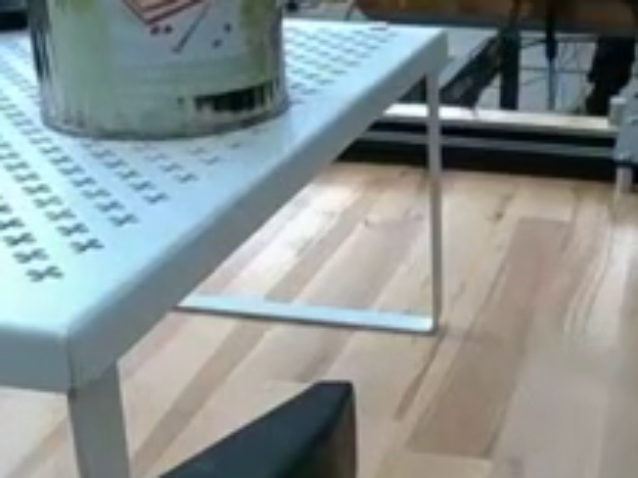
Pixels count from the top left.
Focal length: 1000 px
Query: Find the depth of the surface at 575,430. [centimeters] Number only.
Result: 41.5
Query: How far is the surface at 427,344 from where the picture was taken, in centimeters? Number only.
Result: 49.5
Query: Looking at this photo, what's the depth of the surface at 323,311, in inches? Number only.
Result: 20.9
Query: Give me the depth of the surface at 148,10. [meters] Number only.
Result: 0.315
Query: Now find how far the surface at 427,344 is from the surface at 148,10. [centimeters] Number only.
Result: 24.0
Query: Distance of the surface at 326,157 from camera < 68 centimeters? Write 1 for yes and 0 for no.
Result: 1
